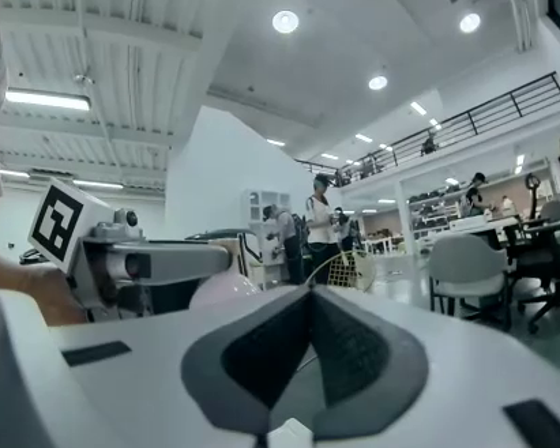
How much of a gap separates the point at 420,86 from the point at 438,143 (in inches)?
78.29

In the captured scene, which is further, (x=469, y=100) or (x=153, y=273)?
(x=469, y=100)

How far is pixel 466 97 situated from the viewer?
3468 mm

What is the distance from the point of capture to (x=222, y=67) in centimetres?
457.5

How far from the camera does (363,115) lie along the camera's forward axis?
6.181 meters

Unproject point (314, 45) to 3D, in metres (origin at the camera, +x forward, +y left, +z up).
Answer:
(3.839, -0.699, 4.357)

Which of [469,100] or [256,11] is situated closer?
[256,11]

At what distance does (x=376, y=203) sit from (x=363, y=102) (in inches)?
137.60

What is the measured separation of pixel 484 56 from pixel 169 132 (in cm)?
772.8

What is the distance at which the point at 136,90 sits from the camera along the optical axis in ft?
6.216

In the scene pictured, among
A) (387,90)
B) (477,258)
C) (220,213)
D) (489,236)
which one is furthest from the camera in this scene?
(387,90)

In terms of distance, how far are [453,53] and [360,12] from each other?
3057 millimetres

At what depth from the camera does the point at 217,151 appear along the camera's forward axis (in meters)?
3.467

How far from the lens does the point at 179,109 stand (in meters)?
2.360

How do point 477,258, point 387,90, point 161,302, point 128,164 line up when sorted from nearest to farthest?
point 161,302 < point 477,258 < point 128,164 < point 387,90

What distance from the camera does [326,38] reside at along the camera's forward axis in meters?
3.611

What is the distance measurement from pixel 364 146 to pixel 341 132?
1.160 m

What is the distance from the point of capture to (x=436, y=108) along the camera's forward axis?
4.841 meters

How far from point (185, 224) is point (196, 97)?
1.653 m

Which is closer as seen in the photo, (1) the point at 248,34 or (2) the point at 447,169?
(1) the point at 248,34

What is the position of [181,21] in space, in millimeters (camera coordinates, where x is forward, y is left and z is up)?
(1161, 912, 1610)

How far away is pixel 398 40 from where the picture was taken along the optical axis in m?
3.331

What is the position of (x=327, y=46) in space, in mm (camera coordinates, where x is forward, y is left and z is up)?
(3848, -1057, 4380)
